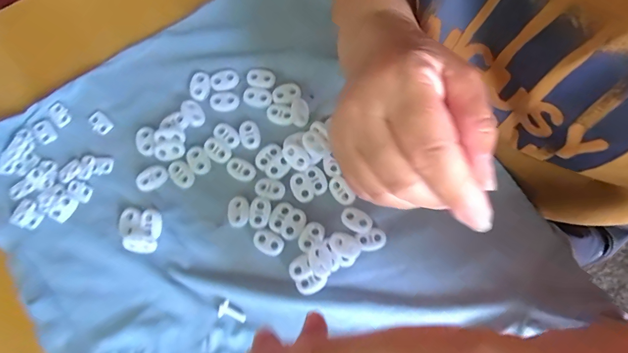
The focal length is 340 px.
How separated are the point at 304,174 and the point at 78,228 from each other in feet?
0.560

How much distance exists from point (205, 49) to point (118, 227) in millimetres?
153

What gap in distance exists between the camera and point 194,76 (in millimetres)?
263

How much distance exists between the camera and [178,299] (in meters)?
0.236

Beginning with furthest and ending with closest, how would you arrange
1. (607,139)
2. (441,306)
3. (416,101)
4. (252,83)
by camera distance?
(252,83) → (441,306) → (607,139) → (416,101)

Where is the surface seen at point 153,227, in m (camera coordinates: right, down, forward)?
(-0.115, 0.037, 0.240)

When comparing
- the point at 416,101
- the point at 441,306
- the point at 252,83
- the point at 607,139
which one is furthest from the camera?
the point at 252,83

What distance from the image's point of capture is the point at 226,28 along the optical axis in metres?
0.275

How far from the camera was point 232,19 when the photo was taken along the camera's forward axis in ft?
0.904

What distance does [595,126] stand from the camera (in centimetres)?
17.5

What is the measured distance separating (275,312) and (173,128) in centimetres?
15.4

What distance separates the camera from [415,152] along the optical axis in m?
0.147

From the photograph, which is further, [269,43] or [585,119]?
[269,43]

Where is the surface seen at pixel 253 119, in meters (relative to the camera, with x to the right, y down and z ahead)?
(-0.046, -0.044, 0.258)

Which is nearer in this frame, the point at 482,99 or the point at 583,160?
the point at 482,99

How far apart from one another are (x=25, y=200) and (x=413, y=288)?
290 millimetres

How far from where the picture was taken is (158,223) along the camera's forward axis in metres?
0.242

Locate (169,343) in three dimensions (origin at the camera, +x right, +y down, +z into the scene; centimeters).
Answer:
(-9.8, 11.4, 22.9)

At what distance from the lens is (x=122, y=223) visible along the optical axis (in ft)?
0.799

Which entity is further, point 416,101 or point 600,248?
point 600,248

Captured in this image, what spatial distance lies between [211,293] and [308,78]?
17.6 centimetres

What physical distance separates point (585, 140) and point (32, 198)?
366 millimetres

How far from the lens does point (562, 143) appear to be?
0.194 metres
